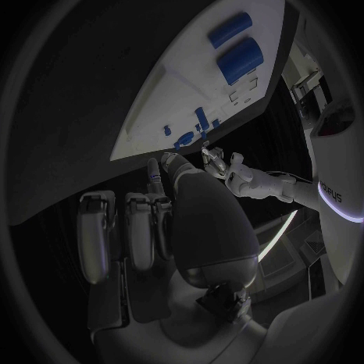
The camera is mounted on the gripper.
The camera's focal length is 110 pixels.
**Question:** Estimate the distance from the camera to the board located at (188, 98). (in cm) Roughly is fine.
**Answer:** 15cm

**Question:** Let me know the depth of pixel (104, 166). (in cm) Roughly is fine.
**Answer:** 24cm

**Question:** Between pixel (150, 81) and the board located at (188, 98), how far is it (cm)? Roughly is fine.
**Answer:** 7cm

**Question:** Need to know the nearer one: pixel (85, 150) or pixel (150, 81).
**Answer:** pixel (150, 81)

**Question:** Give the depth of pixel (118, 138) relative to the camera. (in cm) Roughly is fine.
**Answer:** 17cm

**Question:** Looking at this photo, what's the depth of pixel (131, 108) (cm)? Roughly is fine.
**Answer:** 13cm

**Question:** How far apart, point to point, are pixel (104, 166) and pixel (117, 105) (cm)? Roughly is fine.
**Answer:** 18cm

